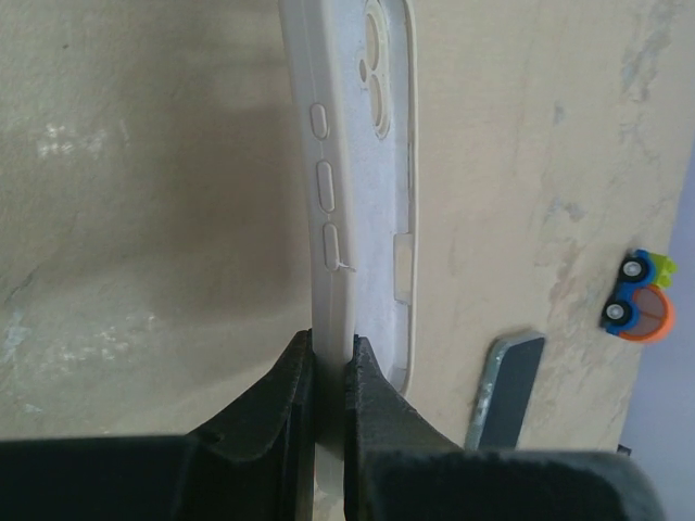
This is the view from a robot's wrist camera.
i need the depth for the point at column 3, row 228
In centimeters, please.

Around 14.0 centimeters.

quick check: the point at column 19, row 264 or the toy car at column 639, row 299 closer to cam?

The closer one is the point at column 19, row 264.

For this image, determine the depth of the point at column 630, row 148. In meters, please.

Looks like 0.423 meters.

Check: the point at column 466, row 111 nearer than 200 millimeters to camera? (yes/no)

No.

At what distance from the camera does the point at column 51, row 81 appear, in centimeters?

It's about 13.8 centimeters away.

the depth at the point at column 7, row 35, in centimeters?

Looks like 12.9 centimeters.

